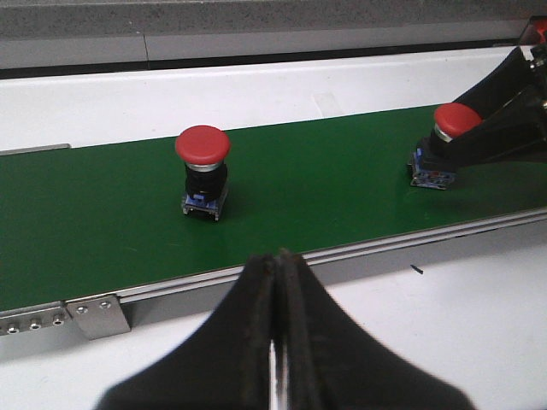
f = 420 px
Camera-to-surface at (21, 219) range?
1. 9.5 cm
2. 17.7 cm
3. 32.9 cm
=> 3
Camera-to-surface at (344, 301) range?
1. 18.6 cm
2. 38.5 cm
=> 2
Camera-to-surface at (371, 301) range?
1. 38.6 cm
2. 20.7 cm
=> 1
